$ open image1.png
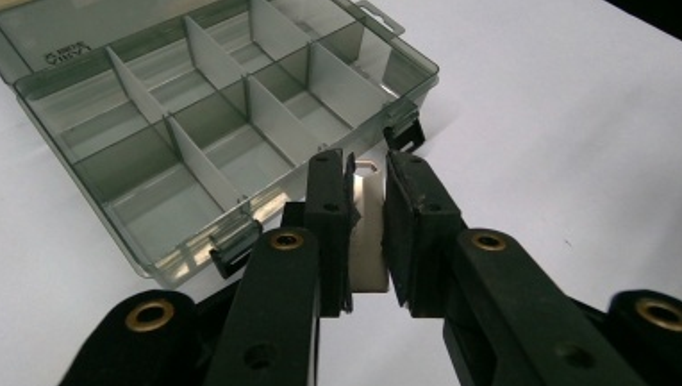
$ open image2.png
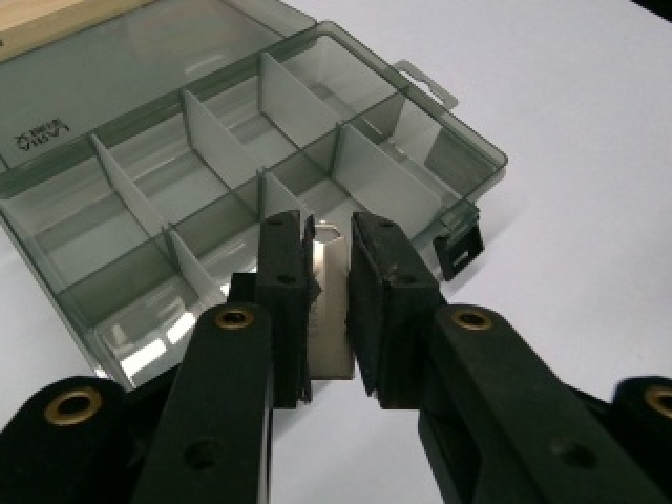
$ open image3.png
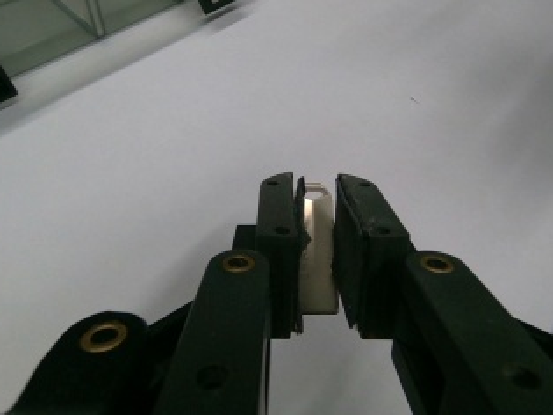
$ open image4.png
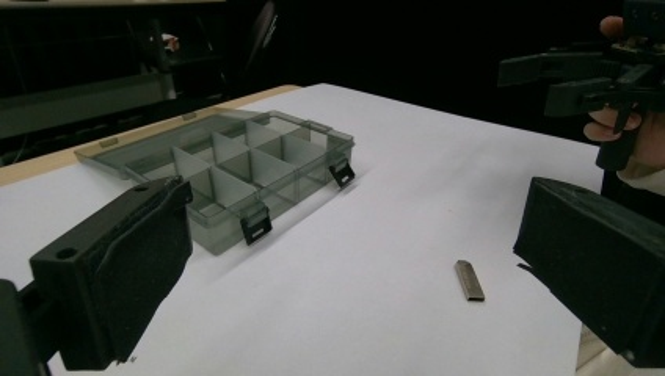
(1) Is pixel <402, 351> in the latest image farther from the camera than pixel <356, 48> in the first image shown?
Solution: no
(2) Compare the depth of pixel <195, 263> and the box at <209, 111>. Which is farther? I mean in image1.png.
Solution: the box at <209, 111>
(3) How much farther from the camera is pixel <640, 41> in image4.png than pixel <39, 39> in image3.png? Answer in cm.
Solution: 12.3 cm
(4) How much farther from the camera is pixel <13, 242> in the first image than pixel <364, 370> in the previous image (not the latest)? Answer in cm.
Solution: 6.8 cm
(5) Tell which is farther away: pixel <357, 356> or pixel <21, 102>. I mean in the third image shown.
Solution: pixel <21, 102>
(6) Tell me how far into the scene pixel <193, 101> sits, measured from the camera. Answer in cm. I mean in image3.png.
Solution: roughly 17.1 cm
